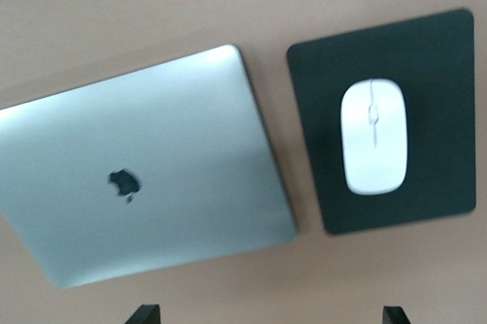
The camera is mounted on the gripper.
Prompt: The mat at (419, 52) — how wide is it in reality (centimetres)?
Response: around 16.2 cm

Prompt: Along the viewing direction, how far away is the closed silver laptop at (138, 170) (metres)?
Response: around 0.372 m

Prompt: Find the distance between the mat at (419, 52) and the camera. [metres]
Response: around 0.330 m

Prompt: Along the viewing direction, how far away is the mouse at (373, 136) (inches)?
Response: around 13.7 in

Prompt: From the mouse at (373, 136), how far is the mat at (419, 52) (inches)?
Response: around 3.3 in

